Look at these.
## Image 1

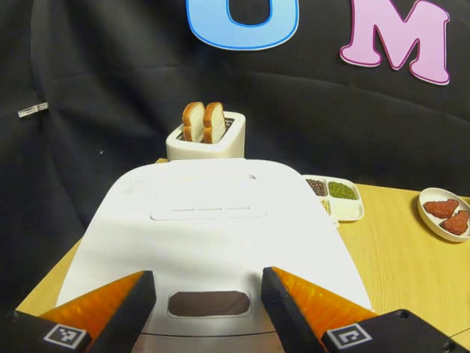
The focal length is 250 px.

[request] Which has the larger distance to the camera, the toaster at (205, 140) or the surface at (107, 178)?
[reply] surface at (107, 178)
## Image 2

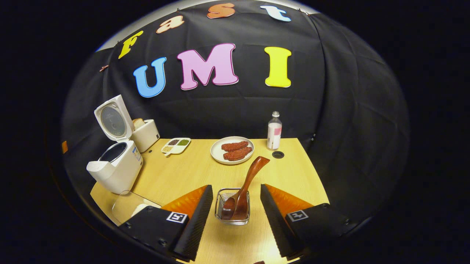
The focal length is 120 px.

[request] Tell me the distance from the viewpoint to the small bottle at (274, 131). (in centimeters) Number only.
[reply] 46.3
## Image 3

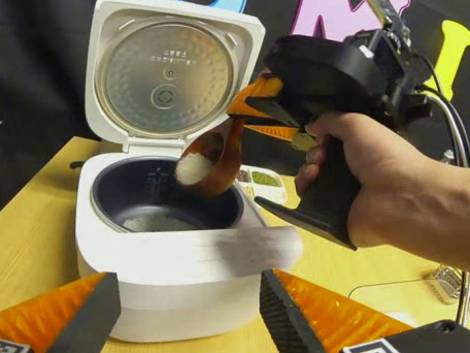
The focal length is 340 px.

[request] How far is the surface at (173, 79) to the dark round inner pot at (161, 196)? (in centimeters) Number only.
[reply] 21.7
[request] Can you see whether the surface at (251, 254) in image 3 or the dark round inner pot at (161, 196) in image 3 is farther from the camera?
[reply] dark round inner pot at (161, 196) in image 3
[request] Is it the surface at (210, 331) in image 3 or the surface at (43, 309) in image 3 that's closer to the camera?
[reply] surface at (43, 309) in image 3
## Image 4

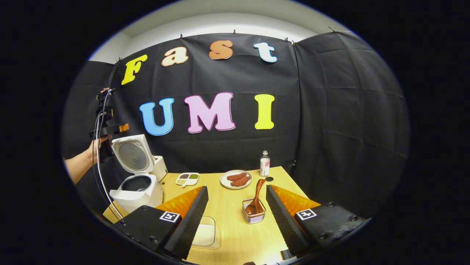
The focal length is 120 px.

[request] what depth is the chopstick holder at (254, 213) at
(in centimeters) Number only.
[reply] 34.3
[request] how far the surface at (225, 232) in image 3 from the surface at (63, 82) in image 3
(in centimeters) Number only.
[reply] 66.8
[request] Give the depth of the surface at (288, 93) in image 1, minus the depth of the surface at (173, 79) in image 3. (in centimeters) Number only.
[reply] 12.2
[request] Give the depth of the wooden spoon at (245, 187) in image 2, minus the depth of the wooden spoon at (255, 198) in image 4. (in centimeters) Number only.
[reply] -14.9
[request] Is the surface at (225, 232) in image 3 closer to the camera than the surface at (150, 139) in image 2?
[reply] yes
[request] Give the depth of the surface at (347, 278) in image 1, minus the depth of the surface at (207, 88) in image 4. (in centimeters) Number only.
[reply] -61.9
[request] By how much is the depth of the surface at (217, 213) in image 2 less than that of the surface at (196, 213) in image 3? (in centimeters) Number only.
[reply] 31.9
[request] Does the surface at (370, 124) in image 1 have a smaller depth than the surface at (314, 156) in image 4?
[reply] yes
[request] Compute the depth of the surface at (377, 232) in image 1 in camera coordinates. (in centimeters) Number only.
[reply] 43.5
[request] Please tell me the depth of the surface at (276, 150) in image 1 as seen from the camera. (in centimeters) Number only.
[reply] 65.0
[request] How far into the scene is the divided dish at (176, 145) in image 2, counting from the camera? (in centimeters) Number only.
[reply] 60.5
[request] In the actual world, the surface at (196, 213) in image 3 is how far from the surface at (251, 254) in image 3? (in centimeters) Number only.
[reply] 23.1
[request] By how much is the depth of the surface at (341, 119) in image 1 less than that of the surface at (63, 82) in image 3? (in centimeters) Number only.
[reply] 14.9
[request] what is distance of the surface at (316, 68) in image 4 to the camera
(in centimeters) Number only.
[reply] 64.8
